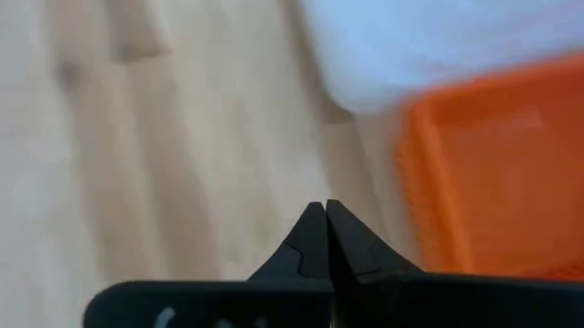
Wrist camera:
distance from the orange baskets at (503, 169) to the point at (214, 157)?
A: 0.146m B: 0.211m C: 0.305m D: 0.101m
B
Distance of the point at (429, 19) from the lens?
A: 0.204m B: 0.130m
A
Let me know the depth of the orange baskets at (503, 169).
A: 0.606m B: 0.234m C: 0.377m
B
Can you tell how far the point at (257, 86) is from the camera?
A: 0.412m B: 0.243m
B
Which of the point at (445, 262) and the point at (96, 164) is at the greater distance from the camera?
A: the point at (96, 164) B: the point at (445, 262)
A
